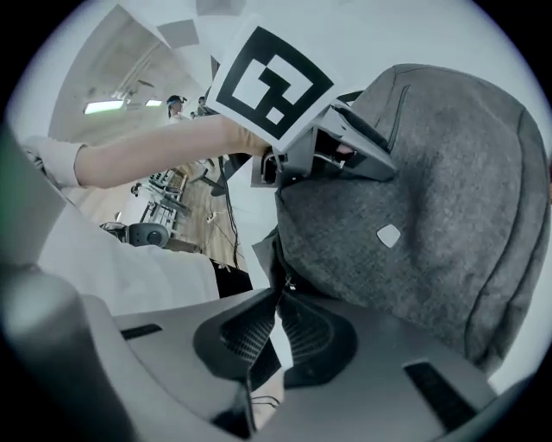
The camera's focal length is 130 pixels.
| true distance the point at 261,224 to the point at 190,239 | 2.735 meters |
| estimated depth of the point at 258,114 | 0.072 meters |
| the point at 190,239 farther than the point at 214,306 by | 2.271 meters |
